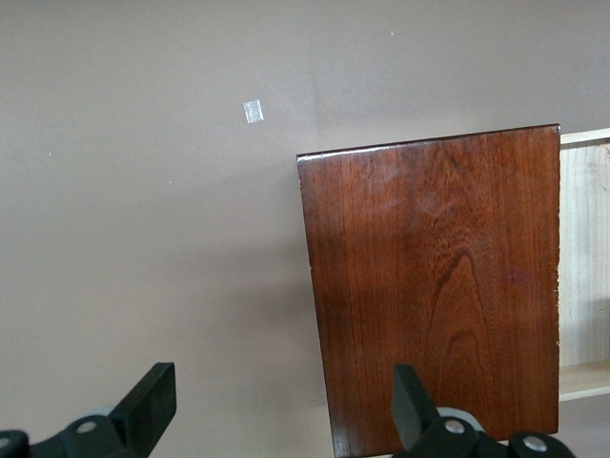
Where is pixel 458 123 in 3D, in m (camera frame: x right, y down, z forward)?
(0.227, -0.165, 0.554)

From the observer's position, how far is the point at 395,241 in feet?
1.21

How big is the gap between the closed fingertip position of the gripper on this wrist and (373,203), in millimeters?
230

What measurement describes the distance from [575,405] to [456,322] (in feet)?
1.48

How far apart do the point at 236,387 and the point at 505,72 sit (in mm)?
654

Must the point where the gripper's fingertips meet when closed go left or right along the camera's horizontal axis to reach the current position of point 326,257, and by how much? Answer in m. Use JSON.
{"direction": "right", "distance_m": 0.029}

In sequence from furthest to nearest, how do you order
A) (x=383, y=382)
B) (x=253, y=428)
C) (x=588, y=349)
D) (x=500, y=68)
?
(x=253, y=428), (x=500, y=68), (x=588, y=349), (x=383, y=382)

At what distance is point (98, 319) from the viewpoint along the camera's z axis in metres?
0.60

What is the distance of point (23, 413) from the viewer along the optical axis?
2.063 ft

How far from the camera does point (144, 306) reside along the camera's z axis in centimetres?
59.9

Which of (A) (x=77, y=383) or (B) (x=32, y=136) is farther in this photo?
(A) (x=77, y=383)

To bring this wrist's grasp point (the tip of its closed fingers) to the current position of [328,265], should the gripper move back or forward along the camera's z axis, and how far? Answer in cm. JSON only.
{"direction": "forward", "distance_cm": 20.9}

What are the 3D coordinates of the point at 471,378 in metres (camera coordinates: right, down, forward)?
(0.178, 0.158, 0.399)

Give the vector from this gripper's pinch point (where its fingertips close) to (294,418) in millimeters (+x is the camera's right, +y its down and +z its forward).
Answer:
(-14, 259, 473)

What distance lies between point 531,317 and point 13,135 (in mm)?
733

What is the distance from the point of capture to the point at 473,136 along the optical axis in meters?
0.35

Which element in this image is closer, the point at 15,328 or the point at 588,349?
the point at 588,349

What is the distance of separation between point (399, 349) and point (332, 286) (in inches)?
4.00

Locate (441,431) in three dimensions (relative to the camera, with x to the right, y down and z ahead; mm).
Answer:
(37, 55, 102)

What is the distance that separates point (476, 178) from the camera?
35.9 cm

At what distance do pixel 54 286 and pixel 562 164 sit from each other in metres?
0.75

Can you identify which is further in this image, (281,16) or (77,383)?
(77,383)

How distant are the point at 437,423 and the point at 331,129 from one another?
0.49 meters

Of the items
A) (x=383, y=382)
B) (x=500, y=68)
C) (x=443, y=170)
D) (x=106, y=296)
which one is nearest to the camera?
(x=443, y=170)

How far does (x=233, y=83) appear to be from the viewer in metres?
0.54

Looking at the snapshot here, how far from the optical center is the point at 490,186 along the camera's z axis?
1.184 feet

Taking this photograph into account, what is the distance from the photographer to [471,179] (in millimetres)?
359
